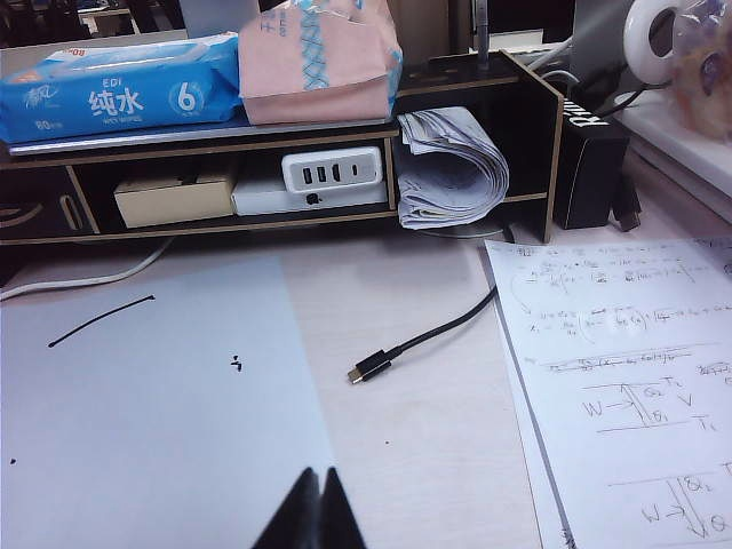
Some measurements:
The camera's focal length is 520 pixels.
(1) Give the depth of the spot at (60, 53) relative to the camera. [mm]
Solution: The spot at (60, 53) sits about 463 mm away.
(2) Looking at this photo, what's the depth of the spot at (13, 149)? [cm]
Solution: Depth: 39.8 cm.
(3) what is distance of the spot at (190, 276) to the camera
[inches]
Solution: It's roughly 17.5 in from the lens.
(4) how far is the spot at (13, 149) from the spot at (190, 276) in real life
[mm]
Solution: ~161 mm
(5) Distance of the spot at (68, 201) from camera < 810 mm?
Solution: yes
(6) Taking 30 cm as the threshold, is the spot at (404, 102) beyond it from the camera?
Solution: yes
